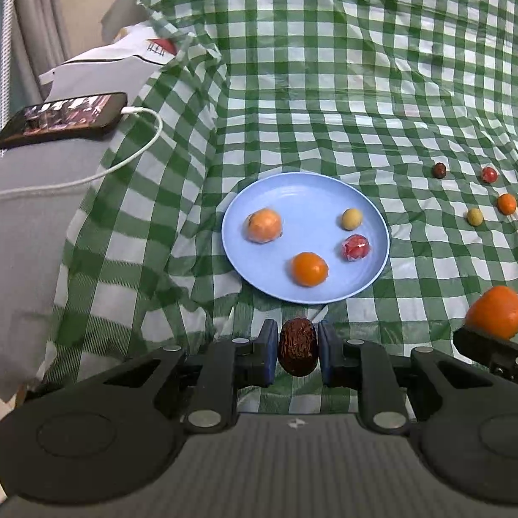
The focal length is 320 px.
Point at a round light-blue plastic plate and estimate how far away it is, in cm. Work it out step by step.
Pixel: (309, 205)
Edges: (222, 220), (388, 256)
Size in pixels = √((388 − 222)² + (256 − 220)²) = 170 px
Actual size ≈ 20.1 cm
Depth = focal length × actual size / size in pixels = 320 × 20.1 / 170 = 37.8 cm
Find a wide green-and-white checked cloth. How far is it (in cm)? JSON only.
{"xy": [393, 96], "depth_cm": 60.5}
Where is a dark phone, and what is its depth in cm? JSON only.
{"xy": [61, 119], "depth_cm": 24.3}
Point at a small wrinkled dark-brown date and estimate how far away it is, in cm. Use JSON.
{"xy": [299, 351], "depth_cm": 12.6}
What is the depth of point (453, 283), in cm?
36.7
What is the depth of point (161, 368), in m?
0.079
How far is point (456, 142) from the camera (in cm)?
56.4
